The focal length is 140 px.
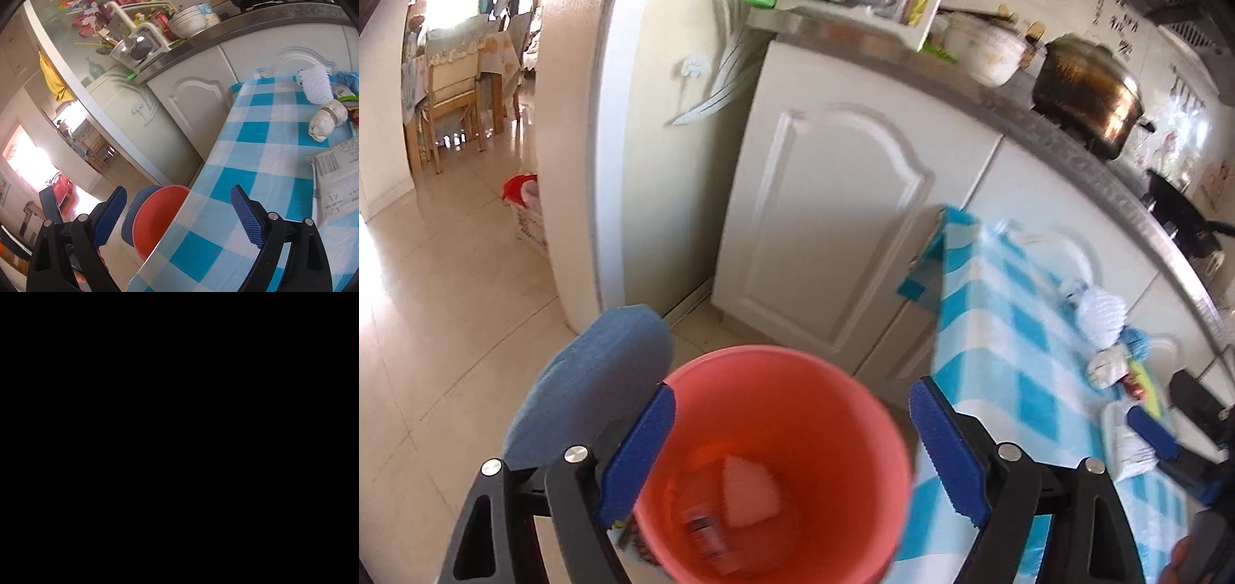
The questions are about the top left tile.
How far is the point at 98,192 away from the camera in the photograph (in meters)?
1.949

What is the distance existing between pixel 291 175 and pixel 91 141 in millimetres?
2593

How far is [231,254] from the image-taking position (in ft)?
0.394

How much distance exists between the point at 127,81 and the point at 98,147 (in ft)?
6.825

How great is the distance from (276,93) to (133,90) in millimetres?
646

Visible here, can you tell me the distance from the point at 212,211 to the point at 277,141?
14.8 centimetres

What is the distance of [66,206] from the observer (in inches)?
101.09

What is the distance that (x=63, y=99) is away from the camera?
1.682ft

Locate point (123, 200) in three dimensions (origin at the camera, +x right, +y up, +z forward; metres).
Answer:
(-0.046, -0.045, 0.105)

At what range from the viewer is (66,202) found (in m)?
2.713

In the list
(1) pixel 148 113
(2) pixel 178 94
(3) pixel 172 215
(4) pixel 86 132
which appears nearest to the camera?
(3) pixel 172 215

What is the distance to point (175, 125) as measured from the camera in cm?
86.4

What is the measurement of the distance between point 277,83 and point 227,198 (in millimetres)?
323

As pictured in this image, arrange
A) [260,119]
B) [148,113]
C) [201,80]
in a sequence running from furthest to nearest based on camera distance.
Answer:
[148,113] > [201,80] > [260,119]

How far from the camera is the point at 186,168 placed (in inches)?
37.29

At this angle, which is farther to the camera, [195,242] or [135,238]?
[135,238]

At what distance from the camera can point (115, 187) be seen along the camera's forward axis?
1.736 meters

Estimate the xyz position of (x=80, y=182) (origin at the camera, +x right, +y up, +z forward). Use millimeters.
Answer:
(-1758, -634, 2039)

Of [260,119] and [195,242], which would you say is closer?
[195,242]

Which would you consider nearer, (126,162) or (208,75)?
(208,75)

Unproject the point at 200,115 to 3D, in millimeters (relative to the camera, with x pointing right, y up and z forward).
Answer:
(93, 135, 620)

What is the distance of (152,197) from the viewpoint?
391 mm

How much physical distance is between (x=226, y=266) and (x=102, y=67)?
0.823 m
